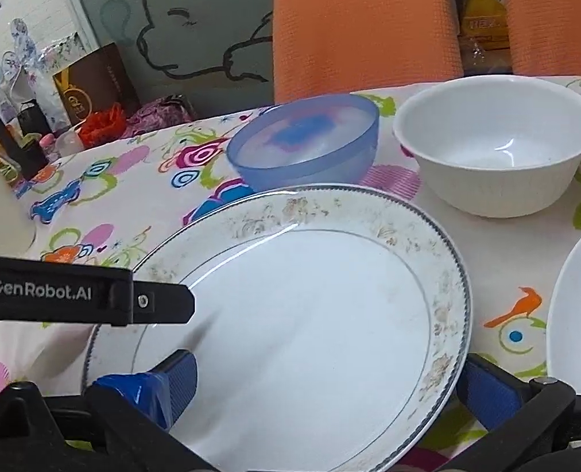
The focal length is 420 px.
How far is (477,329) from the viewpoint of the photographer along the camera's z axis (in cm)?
16.7

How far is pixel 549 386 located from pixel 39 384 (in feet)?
0.87

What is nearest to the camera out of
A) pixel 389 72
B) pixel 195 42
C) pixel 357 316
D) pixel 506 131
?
pixel 357 316

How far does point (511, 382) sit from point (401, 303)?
0.08 meters

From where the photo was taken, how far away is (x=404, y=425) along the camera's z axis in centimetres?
11.7

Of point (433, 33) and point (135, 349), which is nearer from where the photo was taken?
point (135, 349)

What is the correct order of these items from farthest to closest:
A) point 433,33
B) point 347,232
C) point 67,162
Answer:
point 433,33 > point 67,162 > point 347,232

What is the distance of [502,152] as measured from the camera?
0.812 ft

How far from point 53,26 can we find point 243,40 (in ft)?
3.00

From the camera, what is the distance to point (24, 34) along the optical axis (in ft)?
5.11

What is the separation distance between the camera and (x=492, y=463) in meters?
0.06

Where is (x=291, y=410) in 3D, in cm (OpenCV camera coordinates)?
(0.0, 6.9, 16.1)

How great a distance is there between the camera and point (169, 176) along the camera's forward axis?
14.79 inches

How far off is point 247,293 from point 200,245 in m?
0.04

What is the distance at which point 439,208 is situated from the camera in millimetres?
234

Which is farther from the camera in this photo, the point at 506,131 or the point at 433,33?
the point at 433,33

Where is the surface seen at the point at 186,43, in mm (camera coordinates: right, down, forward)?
(-392, -703, 1430)

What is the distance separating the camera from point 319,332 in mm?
186

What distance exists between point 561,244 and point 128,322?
199mm

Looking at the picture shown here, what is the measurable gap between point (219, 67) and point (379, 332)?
1.48 m

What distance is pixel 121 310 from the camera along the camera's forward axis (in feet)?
0.47

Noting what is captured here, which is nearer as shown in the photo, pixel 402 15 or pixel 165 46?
pixel 402 15

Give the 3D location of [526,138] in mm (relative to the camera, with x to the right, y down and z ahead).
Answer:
(146, -63, 235)
